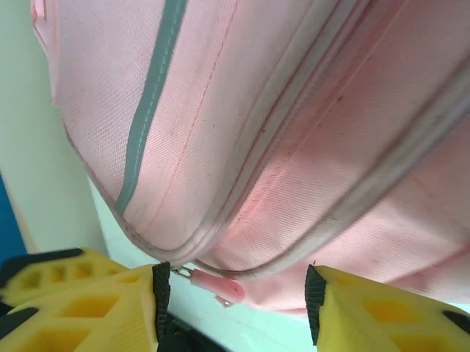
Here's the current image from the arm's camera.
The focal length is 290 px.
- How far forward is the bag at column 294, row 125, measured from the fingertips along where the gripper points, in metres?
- Roughly 0.030 m
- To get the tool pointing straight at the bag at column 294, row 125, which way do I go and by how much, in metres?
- Right: 0.020 m / up: 0.043 m
